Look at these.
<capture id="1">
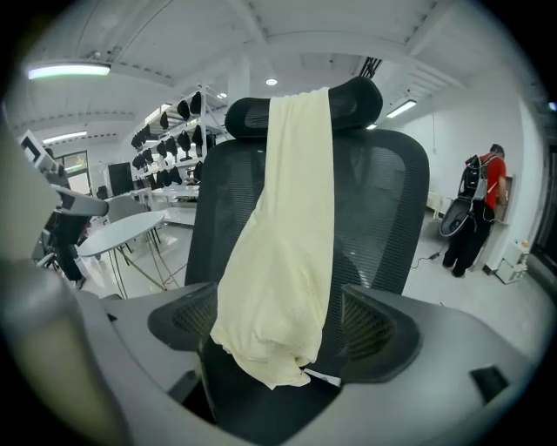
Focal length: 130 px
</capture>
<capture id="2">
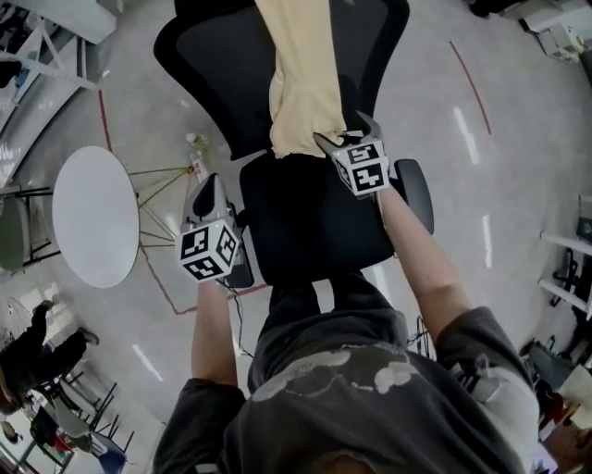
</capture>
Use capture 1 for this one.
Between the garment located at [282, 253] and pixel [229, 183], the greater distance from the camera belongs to pixel [229, 183].
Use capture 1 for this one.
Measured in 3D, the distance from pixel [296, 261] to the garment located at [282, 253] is 22 mm.
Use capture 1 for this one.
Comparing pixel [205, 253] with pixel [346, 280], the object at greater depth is pixel [205, 253].
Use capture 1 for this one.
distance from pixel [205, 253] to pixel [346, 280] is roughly 291 mm
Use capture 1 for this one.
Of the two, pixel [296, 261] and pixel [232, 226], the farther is pixel [232, 226].
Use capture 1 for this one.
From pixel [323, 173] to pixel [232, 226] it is 210 mm.
